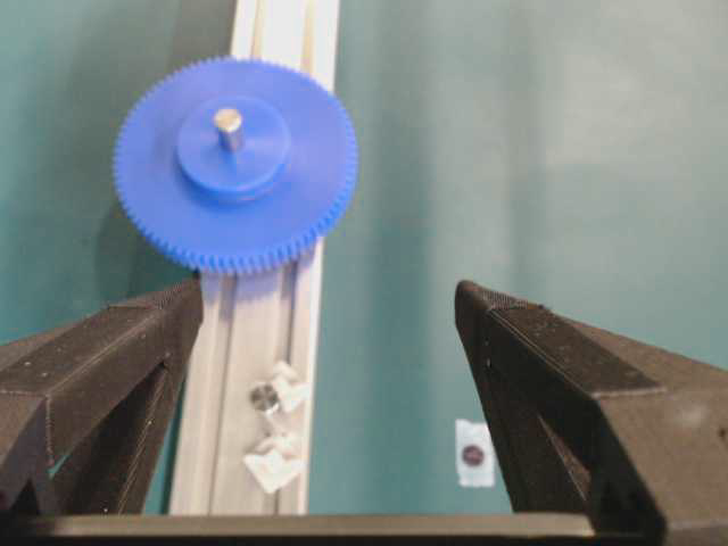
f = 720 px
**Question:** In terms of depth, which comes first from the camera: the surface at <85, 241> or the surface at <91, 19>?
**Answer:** The surface at <85, 241>

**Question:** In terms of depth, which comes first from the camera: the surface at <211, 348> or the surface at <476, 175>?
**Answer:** The surface at <211, 348>

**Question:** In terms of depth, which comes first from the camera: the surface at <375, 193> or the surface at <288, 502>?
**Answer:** The surface at <288, 502>

